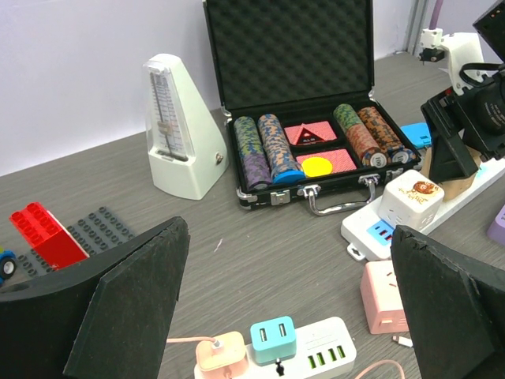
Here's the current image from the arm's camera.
Q1. Which way does the white power strip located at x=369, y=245 have to go in the picture to reach the plug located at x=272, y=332? Up or down?
A: down
B: up
A1. A

Q2. To come in line with the stationary gripper, must the plug move to the left?
A: Yes
B: No
A2. B

Q3. Horizontally in the photo, is the path from the white power strip to the plug to the right or to the left?
A: left
B: right
A3. A

